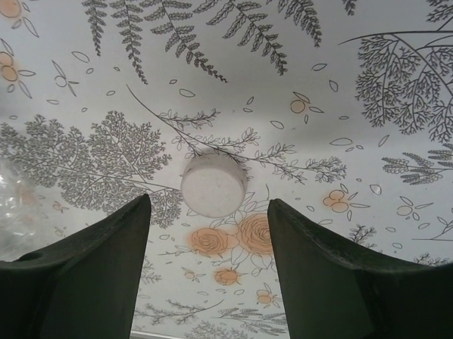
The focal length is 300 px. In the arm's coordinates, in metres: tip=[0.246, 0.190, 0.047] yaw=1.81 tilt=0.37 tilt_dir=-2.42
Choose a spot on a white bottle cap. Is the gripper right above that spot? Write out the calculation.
White bottle cap: at (214, 181)
Spot straight below the gripper: (216, 177)
Error right in the picture ≈ -0.001 m
Error up in the picture ≈ -0.003 m
Picture right, in the arm's axes = (cos(yaw), sin(yaw)) = (cos(1.81), sin(1.81)) = (-0.237, 0.972)
Picture up, in the arm's axes = (-sin(yaw), cos(yaw)) = (-0.972, -0.237)
Move = error right × picture right + error up × picture up = -0.001 × (-0.237, 0.972) + (-0.003) × (-0.972, -0.237) = (0.003, 0.000) m
Target = tip + move = (0.246, 0.190) + (0.003, 0.000) = (0.249, 0.190) m
Length of the move = √(0.003² + 0.000²) = 0.003 m
Lined up (within 0.02 m)? 0.003 < 0.02, so yes
